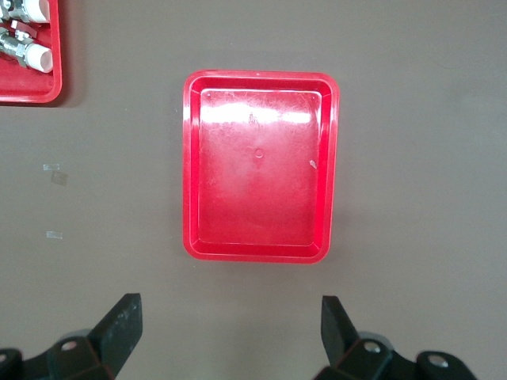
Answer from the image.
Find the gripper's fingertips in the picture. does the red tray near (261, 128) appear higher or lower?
higher

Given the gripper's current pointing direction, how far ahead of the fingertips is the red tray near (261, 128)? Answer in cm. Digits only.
40.4

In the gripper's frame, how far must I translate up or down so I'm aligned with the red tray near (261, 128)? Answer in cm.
12.6 up

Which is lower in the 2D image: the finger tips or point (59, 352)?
point (59, 352)

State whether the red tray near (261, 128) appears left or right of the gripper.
right

